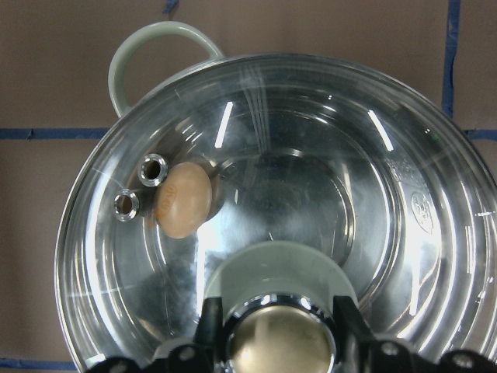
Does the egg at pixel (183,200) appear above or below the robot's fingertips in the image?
above

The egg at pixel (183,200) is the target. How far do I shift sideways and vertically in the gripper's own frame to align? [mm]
left 60, up 40

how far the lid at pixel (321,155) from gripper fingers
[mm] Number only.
154

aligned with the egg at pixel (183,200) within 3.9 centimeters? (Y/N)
N

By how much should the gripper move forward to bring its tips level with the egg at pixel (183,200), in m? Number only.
0.100

